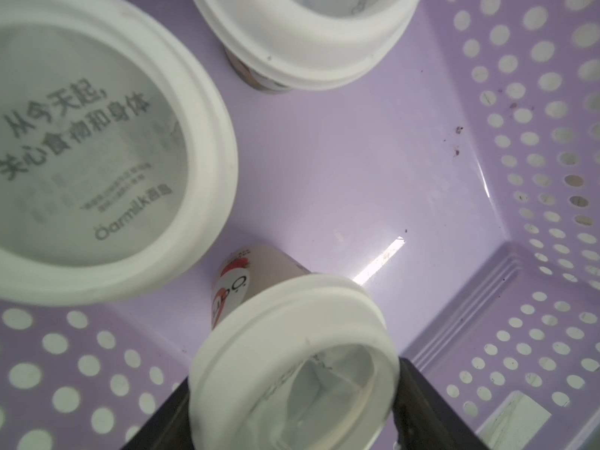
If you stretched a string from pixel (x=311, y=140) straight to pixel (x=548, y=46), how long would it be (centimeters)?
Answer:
Around 11.4 cm.
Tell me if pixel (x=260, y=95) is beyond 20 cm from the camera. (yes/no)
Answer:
No.
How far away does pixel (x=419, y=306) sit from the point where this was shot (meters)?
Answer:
Around 0.200 m.
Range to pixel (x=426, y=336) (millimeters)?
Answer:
Around 210 mm.
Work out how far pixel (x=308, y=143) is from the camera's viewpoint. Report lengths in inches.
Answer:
Around 5.7 in.
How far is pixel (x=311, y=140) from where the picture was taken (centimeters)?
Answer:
Around 14.4 cm.
